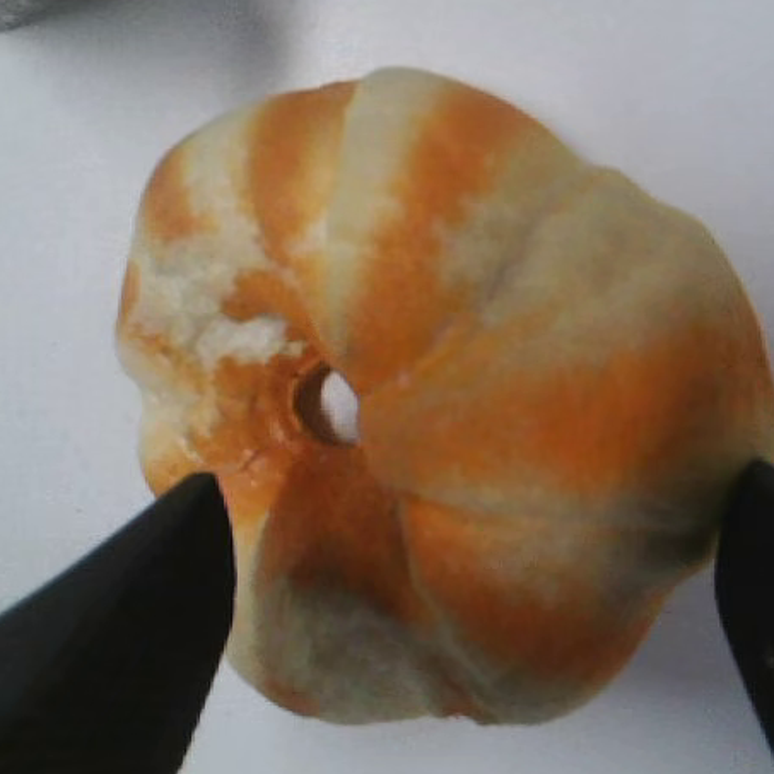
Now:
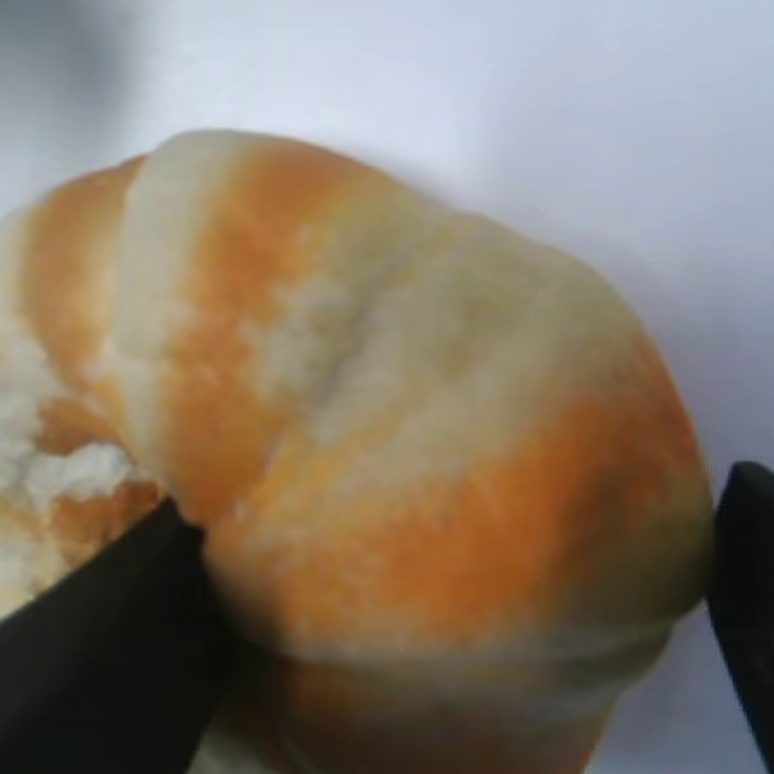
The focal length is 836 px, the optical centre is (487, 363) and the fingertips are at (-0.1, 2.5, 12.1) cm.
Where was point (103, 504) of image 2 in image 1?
[257, 371]
